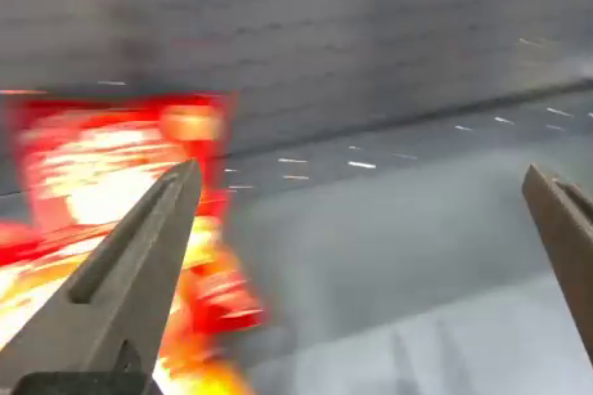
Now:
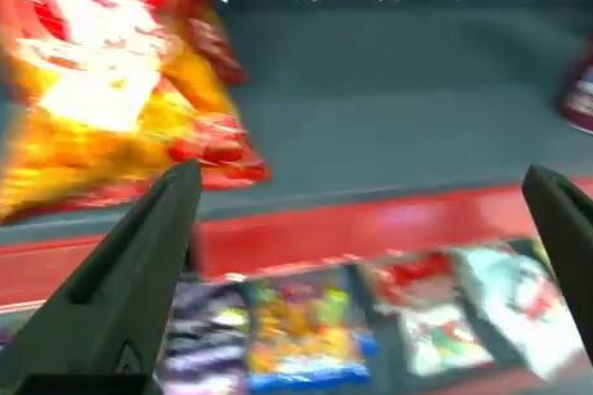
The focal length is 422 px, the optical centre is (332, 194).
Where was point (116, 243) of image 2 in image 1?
on the gripper
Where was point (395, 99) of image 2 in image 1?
[429, 318]
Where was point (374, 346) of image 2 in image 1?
out of view
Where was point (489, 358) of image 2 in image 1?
out of view
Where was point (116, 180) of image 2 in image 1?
out of view
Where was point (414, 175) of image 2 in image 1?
out of view
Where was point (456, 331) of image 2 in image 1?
out of view
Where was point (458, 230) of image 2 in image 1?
out of view
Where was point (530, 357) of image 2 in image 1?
out of view
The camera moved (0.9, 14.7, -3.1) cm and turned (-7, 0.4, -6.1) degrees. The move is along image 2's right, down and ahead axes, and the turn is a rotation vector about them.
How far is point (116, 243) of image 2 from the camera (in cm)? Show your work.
In image 1: it moves with the camera, so can't triangulate
Depth by eye ≈ 9.1 cm
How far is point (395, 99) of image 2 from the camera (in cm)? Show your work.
In image 1: (429, 318)
Lens distortion: small
Without the rotation = (429, 318) rotated by (7, -0.4, 6.1) degrees = (413, 273)
Parallax in y = 273 − 99 = 174 px
Pixels from centre = 273 − 194 = 79 px
Depth = (focal length × move down − pixels from centre × move ahead) ÷ parallax = (422 × 14.7 − 79 × (-3.1)) ÷ 174 = (6203.4 − (-244.9)) ÷ 174 = 6448.3 ÷ 174 = 37.1 cm
